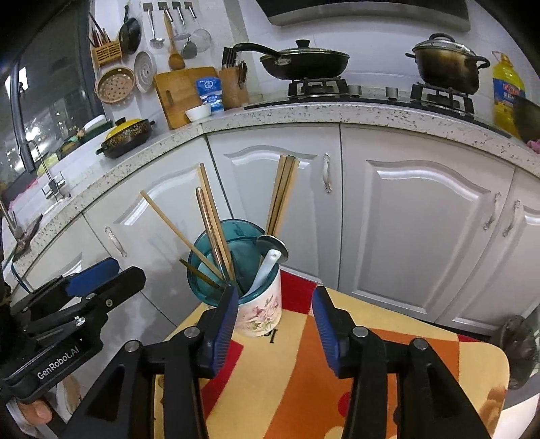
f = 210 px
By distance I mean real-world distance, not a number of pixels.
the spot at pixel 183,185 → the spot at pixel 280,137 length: 34 cm
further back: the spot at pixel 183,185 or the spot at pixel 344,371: the spot at pixel 183,185
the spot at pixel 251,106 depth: 53 cm
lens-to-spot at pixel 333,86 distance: 57 cm
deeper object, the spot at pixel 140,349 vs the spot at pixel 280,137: the spot at pixel 280,137
